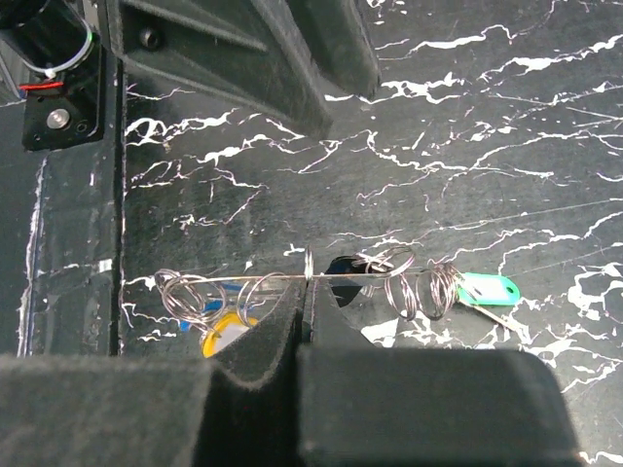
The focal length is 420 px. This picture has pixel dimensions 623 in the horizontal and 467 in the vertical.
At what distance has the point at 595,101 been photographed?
313 millimetres

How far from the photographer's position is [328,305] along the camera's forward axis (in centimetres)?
11.1

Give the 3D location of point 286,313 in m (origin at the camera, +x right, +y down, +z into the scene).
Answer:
(-0.006, 0.020, 0.106)

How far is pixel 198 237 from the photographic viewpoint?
0.322 meters

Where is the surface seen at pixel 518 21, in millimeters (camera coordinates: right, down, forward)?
(175, -179, 348)

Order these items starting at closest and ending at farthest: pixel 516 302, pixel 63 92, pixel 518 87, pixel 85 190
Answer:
pixel 516 302
pixel 518 87
pixel 85 190
pixel 63 92

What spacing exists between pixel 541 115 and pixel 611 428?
0.220 m

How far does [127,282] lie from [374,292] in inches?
7.17

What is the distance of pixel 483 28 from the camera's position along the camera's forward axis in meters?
0.350

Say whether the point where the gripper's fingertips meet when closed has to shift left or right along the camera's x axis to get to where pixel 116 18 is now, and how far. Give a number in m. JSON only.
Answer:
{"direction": "left", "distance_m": 0.065}

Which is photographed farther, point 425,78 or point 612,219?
point 425,78

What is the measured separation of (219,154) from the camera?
0.345 metres

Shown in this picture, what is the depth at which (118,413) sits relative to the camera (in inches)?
1.23

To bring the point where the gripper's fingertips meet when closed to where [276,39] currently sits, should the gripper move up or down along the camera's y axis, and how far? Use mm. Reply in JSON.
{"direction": "up", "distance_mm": 82}

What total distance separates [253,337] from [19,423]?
0.201 feet

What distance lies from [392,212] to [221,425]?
0.277 m

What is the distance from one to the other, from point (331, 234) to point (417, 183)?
7.5 cm

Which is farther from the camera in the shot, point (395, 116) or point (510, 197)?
point (395, 116)

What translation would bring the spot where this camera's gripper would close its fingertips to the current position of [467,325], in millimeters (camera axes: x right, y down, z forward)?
(104, 41, 123)

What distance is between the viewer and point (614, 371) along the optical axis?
25.0cm

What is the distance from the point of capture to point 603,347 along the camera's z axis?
0.255 m

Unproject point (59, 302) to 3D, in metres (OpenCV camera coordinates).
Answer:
(-0.189, 0.052, 0.323)

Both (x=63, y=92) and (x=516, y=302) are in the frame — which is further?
(x=63, y=92)

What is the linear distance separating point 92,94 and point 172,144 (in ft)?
0.308

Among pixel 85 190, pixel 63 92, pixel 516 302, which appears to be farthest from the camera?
pixel 63 92

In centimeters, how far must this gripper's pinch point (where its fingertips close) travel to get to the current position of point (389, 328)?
14.7

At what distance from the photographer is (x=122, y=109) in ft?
1.258
